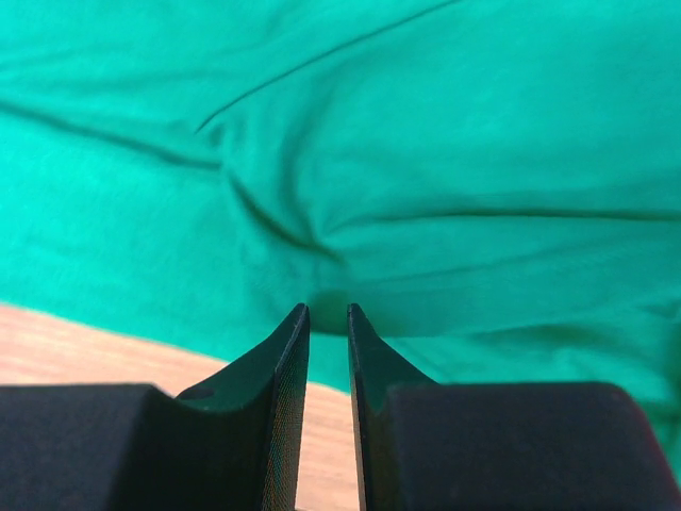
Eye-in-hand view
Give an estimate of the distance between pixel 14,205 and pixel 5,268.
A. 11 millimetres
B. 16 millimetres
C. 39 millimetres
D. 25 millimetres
C
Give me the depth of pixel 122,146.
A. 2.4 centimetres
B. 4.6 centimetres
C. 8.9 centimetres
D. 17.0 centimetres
D
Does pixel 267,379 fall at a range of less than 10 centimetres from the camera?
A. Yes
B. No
A
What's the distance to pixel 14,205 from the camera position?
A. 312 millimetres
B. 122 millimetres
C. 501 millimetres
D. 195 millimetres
D
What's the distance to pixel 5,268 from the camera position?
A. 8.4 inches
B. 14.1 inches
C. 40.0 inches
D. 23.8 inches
A
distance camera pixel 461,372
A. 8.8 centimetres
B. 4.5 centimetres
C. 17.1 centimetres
C
